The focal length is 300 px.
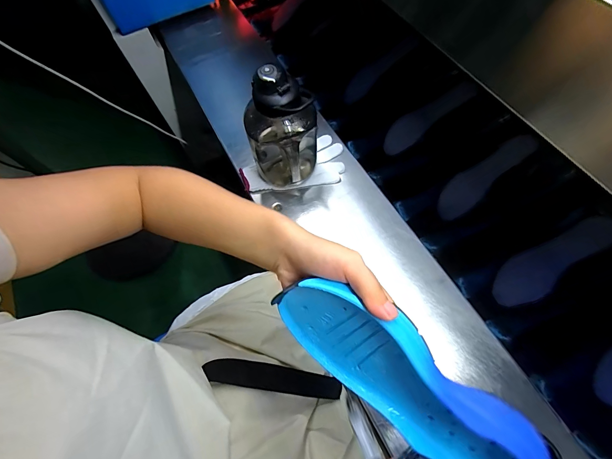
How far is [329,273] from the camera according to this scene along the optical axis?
0.236 m

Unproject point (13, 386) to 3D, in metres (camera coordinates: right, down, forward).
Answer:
(-0.147, 0.079, 0.152)

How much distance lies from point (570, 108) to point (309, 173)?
481mm

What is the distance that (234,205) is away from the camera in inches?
11.30

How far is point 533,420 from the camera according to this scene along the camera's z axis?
1.450ft

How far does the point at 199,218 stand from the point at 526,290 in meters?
0.560

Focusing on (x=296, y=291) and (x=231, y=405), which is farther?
(x=231, y=405)

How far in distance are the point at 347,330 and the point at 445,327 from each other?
1.040 feet

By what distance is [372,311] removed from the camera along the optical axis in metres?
0.226

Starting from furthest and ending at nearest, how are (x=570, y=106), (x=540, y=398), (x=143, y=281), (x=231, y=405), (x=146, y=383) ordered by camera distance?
(x=143, y=281) → (x=570, y=106) → (x=540, y=398) → (x=231, y=405) → (x=146, y=383)

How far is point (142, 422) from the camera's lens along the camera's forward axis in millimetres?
209

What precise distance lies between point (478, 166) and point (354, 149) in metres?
0.267

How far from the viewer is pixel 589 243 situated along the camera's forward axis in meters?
0.527

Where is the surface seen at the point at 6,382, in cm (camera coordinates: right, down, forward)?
(-14.9, 7.6, 15.1)

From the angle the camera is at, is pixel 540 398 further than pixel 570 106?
No

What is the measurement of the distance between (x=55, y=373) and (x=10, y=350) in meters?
0.025

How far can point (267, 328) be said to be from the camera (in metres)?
0.482

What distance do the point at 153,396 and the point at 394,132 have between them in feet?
2.265

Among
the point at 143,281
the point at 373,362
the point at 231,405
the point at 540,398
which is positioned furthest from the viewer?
the point at 143,281

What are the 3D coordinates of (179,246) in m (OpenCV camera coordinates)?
(-0.570, 0.075, 1.372)

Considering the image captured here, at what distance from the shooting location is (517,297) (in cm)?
53.9

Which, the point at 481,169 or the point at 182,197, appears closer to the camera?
the point at 182,197

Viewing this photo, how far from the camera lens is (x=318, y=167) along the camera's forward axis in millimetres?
642
